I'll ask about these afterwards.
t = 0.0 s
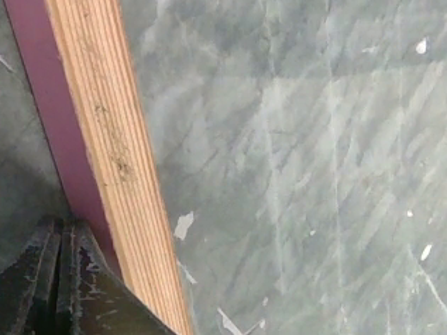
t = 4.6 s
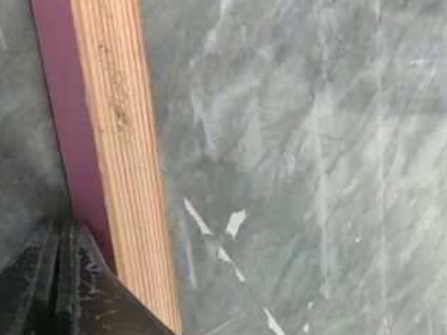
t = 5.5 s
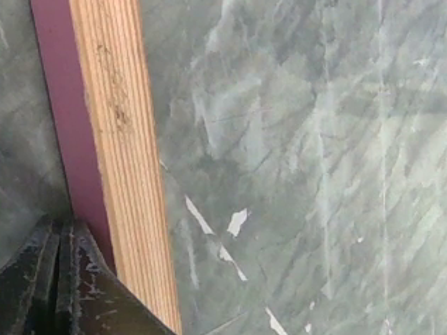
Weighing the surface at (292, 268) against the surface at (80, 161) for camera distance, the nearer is the surface at (80, 161).
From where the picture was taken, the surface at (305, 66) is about 18.8 centimetres away.
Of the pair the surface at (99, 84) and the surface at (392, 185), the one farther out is the surface at (392, 185).
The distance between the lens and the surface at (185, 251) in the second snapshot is 17.9 centimetres.
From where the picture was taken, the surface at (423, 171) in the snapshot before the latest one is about 24.4 centimetres away.
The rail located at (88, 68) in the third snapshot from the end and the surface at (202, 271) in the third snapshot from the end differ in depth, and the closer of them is the rail located at (88, 68) in the third snapshot from the end.
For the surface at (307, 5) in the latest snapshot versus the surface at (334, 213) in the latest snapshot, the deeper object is the surface at (334, 213) in the latest snapshot.
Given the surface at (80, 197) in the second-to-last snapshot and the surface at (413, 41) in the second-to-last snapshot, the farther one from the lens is the surface at (413, 41) in the second-to-last snapshot.
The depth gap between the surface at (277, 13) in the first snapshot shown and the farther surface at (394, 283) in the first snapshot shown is 9.6 centimetres.
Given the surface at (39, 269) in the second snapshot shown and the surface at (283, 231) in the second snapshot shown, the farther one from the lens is the surface at (283, 231) in the second snapshot shown.
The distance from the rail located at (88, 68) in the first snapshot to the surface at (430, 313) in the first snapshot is 23.4 centimetres.
